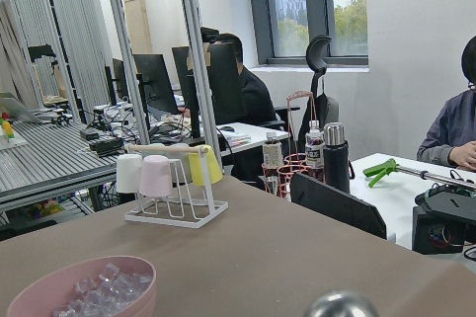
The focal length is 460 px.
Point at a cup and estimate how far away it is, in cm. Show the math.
Location: (128, 162)
Opposite edges: (129, 154), (129, 193)
Apparent span = 193 - 154 = 39 px
Actual span ≈ 9.2 cm
Depth = focal length · actual span / apparent span = 460 · 9.2 / 39 = 108.5 cm
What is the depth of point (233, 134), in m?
2.230
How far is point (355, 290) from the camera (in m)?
0.752
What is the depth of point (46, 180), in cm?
167.8
